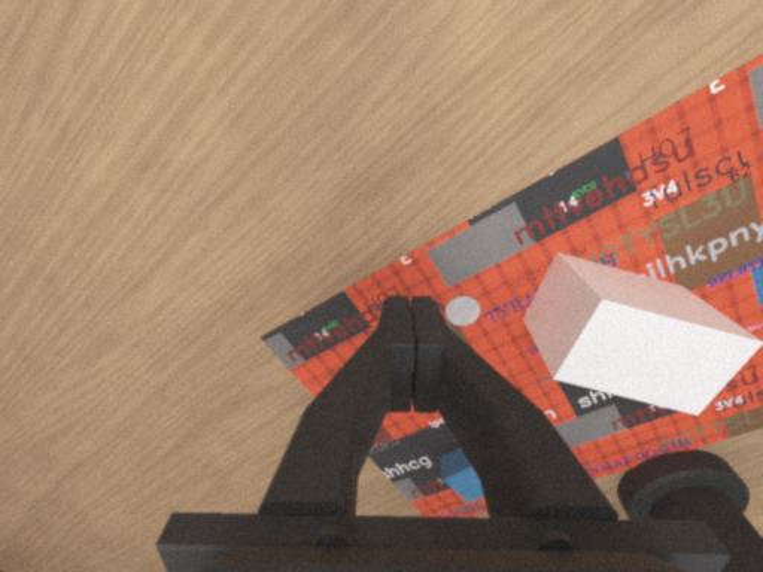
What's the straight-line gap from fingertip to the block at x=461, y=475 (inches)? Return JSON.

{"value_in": 8.4}

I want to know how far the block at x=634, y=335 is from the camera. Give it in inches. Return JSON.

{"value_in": 7.3}

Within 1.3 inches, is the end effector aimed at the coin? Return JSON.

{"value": false}

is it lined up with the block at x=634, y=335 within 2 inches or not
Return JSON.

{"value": false}

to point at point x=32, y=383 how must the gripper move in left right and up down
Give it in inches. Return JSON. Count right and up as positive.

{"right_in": -12.1, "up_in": -5.4}

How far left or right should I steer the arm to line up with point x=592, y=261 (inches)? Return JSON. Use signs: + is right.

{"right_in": 4.8}

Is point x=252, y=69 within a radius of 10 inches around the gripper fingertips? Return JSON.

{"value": true}

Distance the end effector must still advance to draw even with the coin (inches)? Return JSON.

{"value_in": 4.0}

